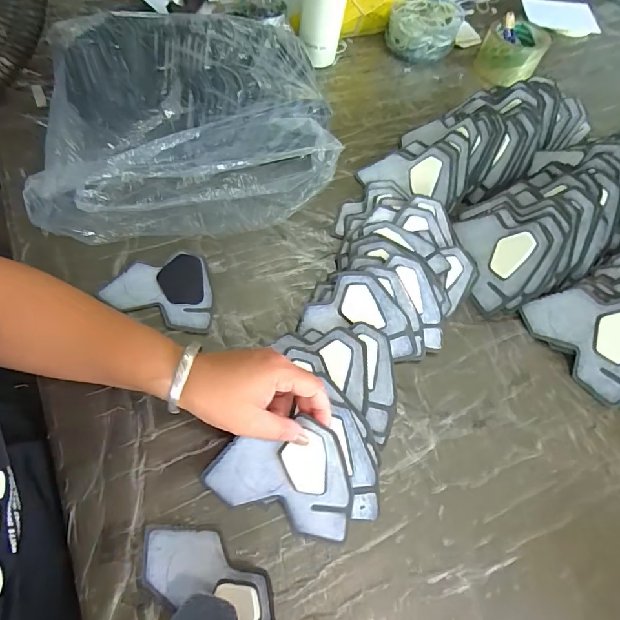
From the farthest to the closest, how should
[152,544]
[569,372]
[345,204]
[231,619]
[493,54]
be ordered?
1. [493,54]
2. [345,204]
3. [569,372]
4. [152,544]
5. [231,619]

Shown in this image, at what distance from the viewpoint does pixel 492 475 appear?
16.09 inches

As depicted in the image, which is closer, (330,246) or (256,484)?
(256,484)

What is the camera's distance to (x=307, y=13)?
2.288 feet

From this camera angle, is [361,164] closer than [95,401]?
No

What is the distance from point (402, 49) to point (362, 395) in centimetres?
64.7

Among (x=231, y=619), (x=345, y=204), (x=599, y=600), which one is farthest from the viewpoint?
(x=345, y=204)

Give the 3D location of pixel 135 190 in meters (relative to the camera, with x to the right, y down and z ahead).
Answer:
(-0.210, -0.144, 0.478)

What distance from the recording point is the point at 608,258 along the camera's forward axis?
51.2 centimetres

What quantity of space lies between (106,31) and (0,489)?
523 mm

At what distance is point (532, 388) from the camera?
461mm

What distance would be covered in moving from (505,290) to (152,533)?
437 mm

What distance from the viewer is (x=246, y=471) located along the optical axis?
14.46 inches

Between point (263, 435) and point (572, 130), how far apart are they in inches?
24.86

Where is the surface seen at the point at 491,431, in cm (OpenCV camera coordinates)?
(17.5, 11.9, 43.0)

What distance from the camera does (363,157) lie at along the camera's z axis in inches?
24.19

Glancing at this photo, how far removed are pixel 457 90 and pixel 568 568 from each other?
697 mm

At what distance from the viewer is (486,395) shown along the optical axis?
0.448 m

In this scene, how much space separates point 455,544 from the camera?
37.4cm

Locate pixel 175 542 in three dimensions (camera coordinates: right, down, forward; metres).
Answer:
(-0.111, 0.188, 0.334)

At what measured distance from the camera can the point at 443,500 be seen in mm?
392

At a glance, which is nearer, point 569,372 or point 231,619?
point 231,619

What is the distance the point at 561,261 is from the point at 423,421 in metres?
0.237
